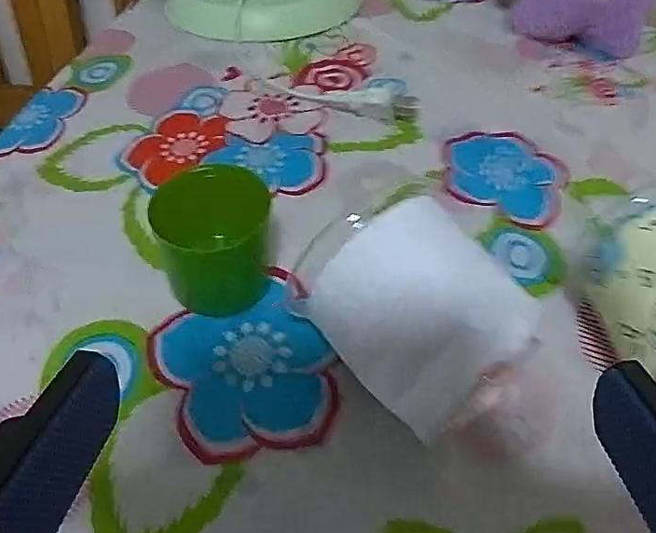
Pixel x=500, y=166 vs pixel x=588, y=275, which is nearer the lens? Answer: pixel x=588, y=275
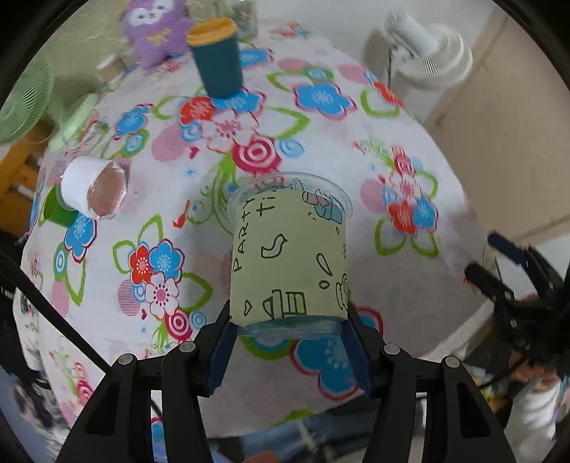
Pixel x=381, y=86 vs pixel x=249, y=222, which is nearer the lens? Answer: pixel x=249, y=222
